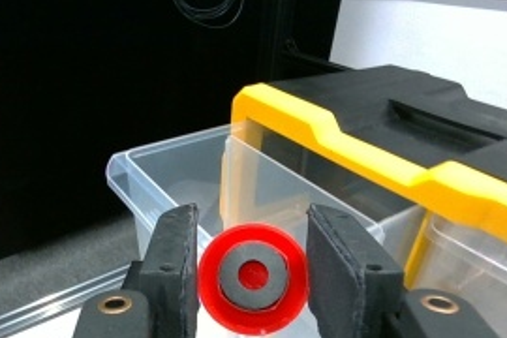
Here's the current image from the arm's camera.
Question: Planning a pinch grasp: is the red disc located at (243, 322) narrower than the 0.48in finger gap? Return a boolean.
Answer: false

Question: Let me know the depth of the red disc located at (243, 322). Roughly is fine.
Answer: The range from the camera to the red disc located at (243, 322) is 3in.

